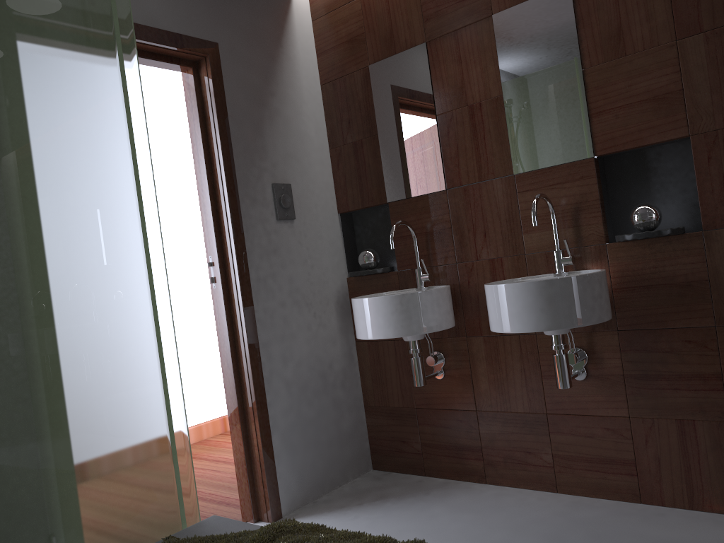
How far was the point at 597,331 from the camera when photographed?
2319mm

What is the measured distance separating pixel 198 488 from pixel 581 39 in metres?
2.67

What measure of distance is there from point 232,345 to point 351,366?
0.67 meters

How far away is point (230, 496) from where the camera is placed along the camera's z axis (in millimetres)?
2958

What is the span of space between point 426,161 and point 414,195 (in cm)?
16

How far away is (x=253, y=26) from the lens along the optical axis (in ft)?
9.12

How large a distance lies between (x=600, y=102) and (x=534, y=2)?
47 cm

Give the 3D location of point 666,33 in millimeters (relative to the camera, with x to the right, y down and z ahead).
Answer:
(1015, -794, 2092)

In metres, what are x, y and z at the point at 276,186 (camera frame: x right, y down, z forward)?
(-0.38, -0.38, 2.77)

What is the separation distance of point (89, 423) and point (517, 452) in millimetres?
1807

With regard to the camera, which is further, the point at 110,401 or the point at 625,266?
the point at 625,266

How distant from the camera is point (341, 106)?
301 centimetres

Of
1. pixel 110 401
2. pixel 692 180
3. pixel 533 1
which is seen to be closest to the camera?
pixel 110 401

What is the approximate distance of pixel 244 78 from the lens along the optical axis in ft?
8.88

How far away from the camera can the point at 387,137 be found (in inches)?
112

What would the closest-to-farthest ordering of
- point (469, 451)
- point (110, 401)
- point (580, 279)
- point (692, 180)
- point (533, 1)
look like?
1. point (110, 401)
2. point (580, 279)
3. point (692, 180)
4. point (533, 1)
5. point (469, 451)

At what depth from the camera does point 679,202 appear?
2.21 metres

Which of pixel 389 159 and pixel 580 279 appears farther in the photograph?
pixel 389 159

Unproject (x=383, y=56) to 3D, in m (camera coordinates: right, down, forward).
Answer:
(0.10, -0.97, 2.83)

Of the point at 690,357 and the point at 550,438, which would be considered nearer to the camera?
the point at 690,357

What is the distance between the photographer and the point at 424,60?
2687mm

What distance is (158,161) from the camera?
13.7 ft

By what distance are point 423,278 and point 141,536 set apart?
1.64 meters
